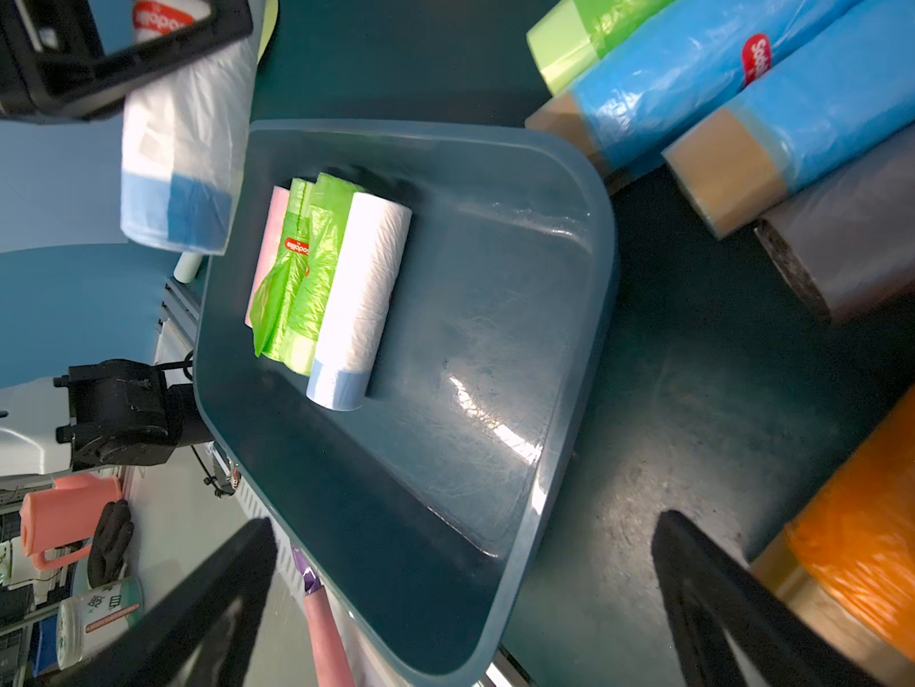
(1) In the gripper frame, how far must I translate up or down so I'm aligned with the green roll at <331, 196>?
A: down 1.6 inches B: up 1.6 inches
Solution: B
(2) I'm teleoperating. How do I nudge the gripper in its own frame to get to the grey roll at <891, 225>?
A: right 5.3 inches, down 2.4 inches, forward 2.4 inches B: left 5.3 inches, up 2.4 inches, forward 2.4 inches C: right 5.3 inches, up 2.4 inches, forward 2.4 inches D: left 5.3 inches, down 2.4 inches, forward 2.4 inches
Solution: C
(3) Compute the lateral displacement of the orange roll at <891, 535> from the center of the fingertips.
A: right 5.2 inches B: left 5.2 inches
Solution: A
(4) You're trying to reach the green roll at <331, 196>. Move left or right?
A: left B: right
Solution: A
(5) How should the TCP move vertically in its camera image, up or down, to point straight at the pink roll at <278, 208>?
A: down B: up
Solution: B
